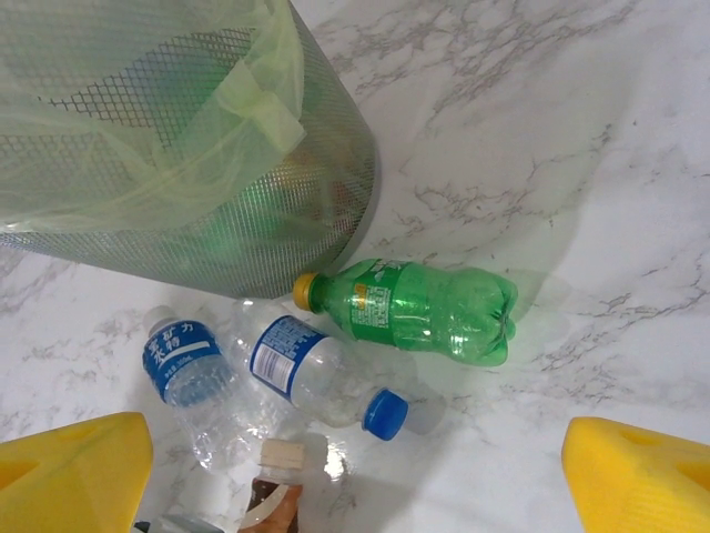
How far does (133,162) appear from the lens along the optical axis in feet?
0.605

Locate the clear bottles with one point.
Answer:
[316, 372]

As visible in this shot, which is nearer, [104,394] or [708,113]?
[708,113]

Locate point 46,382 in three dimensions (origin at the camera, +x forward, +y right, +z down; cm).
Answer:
(52.2, -37.3, 13.6)

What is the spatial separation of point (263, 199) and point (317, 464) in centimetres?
20.7

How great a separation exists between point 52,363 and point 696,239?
0.648 metres

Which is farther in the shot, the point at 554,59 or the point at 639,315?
the point at 554,59

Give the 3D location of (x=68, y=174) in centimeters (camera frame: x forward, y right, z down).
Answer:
(17.1, -11.3, -3.8)

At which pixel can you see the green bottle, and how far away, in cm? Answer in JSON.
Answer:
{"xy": [427, 311], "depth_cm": 27.2}

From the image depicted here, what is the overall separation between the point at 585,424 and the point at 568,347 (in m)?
0.215

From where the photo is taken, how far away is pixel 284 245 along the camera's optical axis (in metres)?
0.310

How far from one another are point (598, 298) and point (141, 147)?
0.902ft

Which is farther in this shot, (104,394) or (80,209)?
(104,394)

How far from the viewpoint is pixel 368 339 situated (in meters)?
0.296

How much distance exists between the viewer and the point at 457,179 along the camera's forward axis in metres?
0.350

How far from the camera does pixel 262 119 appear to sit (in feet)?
0.722

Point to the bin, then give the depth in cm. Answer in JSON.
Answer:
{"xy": [222, 211], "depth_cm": 24.9}

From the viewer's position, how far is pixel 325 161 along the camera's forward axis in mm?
297

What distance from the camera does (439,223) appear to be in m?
0.346

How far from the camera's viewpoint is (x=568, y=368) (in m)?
0.277
